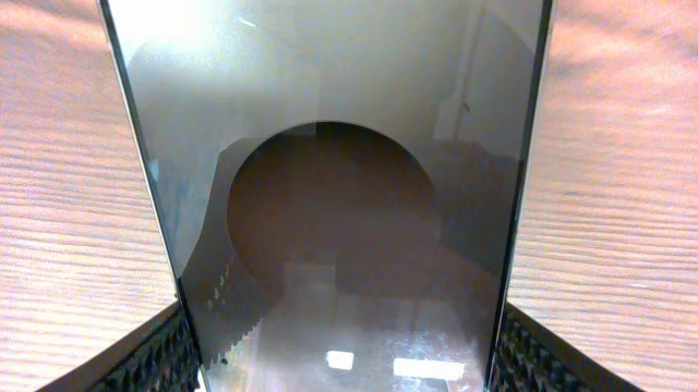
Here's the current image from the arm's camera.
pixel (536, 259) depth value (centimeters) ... 15.1
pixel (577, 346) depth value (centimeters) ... 16.2
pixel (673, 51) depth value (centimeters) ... 13.1
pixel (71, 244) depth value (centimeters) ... 14.8
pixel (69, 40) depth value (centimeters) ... 12.8
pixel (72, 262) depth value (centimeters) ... 15.0
